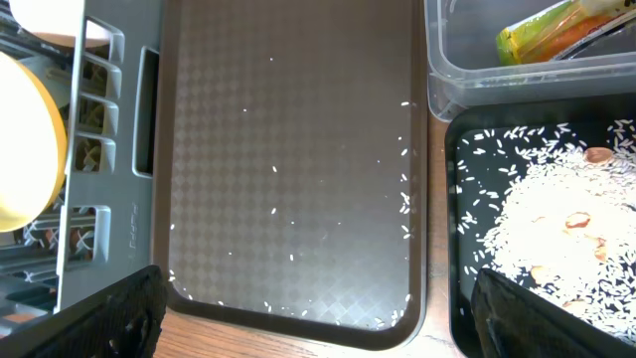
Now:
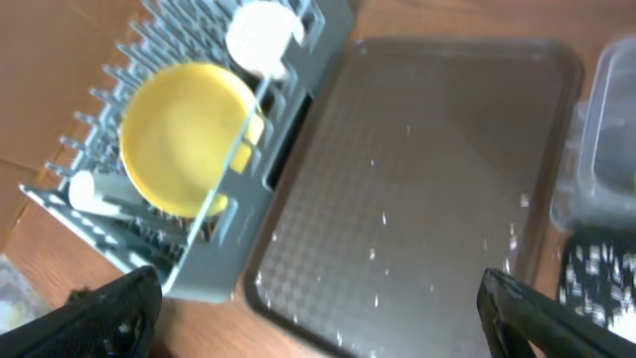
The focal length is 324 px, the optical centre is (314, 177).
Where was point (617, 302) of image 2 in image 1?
[505, 175]
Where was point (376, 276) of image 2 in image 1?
[285, 230]
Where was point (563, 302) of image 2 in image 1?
[461, 193]
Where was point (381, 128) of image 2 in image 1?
[243, 67]
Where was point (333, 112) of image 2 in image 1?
[188, 64]
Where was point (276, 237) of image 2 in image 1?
[174, 225]
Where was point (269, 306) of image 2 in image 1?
[191, 299]
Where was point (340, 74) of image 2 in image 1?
[181, 15]
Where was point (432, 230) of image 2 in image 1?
[325, 162]
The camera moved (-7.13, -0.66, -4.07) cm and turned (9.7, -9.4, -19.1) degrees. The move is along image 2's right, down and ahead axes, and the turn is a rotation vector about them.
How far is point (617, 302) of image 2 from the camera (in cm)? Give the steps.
Match in image 1: (505, 175)
Lens distortion: small
Without the rotation = (505, 175) rotated by (-9.7, 9.4, 19.1) degrees = (570, 315)
Disparity in x = 570 − 617 = -47 px
Pixels from centre = 570 − 314 = 256 px
Depth = (focal length × move right − pixels from centre × move ahead) ÷ disparity = (324 × (-7.13) − 256 × (-4.07)) ÷ (-47) = (-2310.12 − (-1041.92)) ÷ (-47) = -1268.2 ÷ (-47) = 27.0 cm
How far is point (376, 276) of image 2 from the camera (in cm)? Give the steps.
Match in image 1: (285, 230)
Lens distortion: small
Without the rotation = (285, 230) rotated by (-9.7, 9.4, 19.1) degrees = (312, 283)
Disparity in x = 312 − 376 = -64 px
Pixels from centre = 312 − 314 = -2 px
Depth = (focal length × move right − pixels from centre × move ahead) ÷ disparity = (324 × (-7.13) − (-2) × (-4.07)) ÷ (-64) = (-2310.12 − 8.14) ÷ (-64) = -2318.26 ÷ (-64) = 36.2 cm
